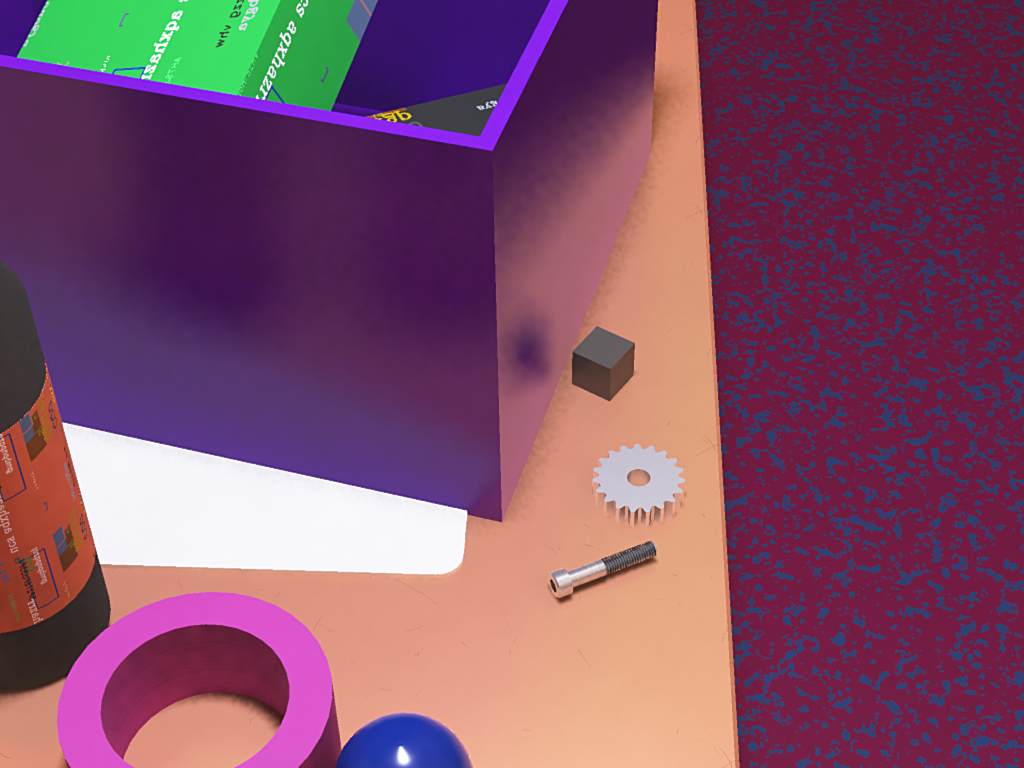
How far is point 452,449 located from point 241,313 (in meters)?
0.12

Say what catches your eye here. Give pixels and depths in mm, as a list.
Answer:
- block [603, 363]: 898 mm

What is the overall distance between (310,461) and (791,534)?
3.436 ft

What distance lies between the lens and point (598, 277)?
0.97 metres

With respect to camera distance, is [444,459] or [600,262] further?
[600,262]

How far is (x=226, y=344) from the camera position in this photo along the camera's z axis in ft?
2.71

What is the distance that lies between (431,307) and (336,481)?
0.14m

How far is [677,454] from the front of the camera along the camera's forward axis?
2.901 ft

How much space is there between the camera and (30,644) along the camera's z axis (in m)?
0.77

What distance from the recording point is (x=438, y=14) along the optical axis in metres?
1.03

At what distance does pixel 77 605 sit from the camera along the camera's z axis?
0.77 metres

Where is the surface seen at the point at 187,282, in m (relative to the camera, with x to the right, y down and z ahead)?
(-0.145, -0.045, 0.803)

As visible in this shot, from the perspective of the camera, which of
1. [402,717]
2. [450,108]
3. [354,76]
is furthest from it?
[354,76]

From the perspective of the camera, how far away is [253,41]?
0.82 meters

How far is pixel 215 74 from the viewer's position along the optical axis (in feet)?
2.69

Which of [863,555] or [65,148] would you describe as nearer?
[65,148]

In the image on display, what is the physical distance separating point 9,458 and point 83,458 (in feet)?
0.61

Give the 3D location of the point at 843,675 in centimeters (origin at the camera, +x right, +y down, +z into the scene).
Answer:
(31.5, 27.7, 170.7)
